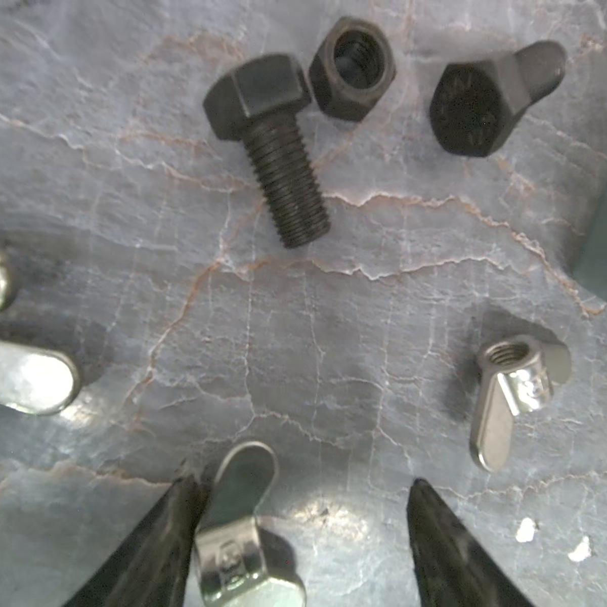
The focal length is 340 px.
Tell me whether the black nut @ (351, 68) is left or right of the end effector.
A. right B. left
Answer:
A. right
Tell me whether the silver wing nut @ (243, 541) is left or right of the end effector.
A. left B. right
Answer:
A. left
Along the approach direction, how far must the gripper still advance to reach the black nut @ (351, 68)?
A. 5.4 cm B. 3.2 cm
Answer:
A. 5.4 cm
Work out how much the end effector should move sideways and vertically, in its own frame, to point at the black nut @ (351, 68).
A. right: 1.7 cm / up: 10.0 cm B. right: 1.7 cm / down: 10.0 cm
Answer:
A. right: 1.7 cm / up: 10.0 cm
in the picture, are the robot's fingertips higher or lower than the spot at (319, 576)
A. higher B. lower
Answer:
A. higher
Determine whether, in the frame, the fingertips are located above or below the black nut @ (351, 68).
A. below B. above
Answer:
A. below
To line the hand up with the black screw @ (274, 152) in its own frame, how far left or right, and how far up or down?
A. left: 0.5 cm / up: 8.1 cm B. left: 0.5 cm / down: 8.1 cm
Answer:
A. left: 0.5 cm / up: 8.1 cm
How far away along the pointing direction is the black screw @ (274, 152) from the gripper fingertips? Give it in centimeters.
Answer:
2.7 cm
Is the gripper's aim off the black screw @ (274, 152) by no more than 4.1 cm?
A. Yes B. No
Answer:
B. No
